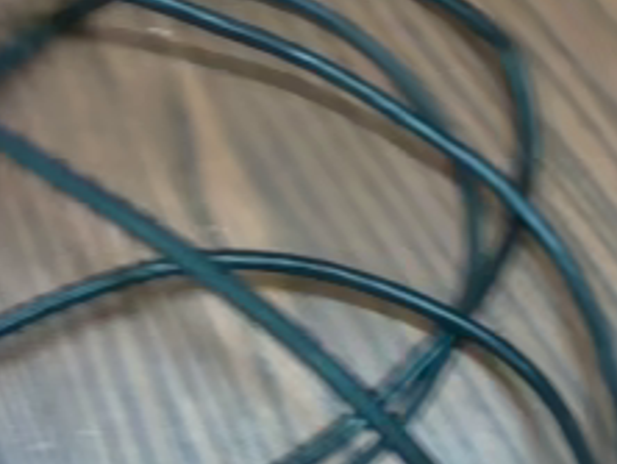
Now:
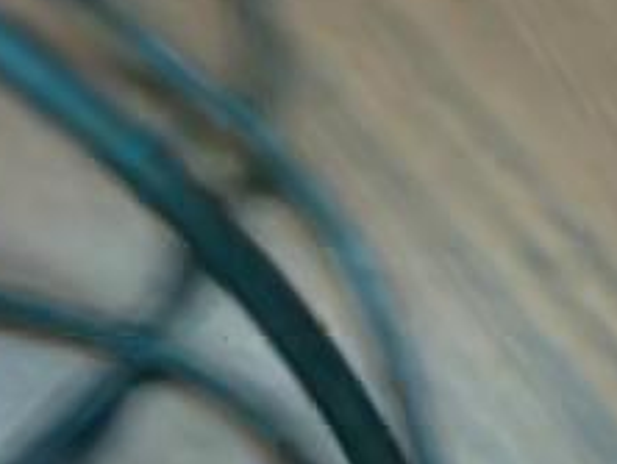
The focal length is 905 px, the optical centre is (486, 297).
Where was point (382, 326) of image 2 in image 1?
[605, 334]
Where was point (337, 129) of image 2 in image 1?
[576, 193]
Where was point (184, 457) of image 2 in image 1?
[471, 413]
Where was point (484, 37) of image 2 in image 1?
out of view
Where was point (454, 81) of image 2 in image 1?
out of view
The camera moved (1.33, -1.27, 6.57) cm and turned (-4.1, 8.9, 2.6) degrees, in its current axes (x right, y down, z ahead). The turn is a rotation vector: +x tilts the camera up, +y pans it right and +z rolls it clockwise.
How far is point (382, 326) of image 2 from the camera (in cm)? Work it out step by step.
In image 1: (605, 334)
Lens distortion: small
With the camera's turn undone = (605, 334) rotated by (4.1, -8.9, -2.6) degrees = (464, 267)
Parallax in x = 464 - 382 = 82 px
Pixels from centre = 464 - 486 = -22 px
Depth = (focal length * move right - pixels from centre * move ahead) / parallax = (905 * 1.33 - (-22) * 6.57) / 82 = (1203.65 - (-144.54)) / 82 = 1348.19 / 82 = 16.4 cm
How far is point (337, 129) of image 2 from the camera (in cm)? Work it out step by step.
In image 1: (576, 193)
Lens distortion: small
With the camera's turn undone = (576, 193) rotated by (4.1, -8.9, -2.6) degrees = (429, 126)
Parallax in x = 429 - 337 = 92 px
Pixels from centre = 429 - 486 = -57 px
Depth = (focal length * move right - pixels from centre * move ahead) / parallax = (905 * 1.33 - (-57) * 6.57) / 92 = (1203.65 - (-374.49)) / 92 = 1578.14 / 92 = 17.2 cm
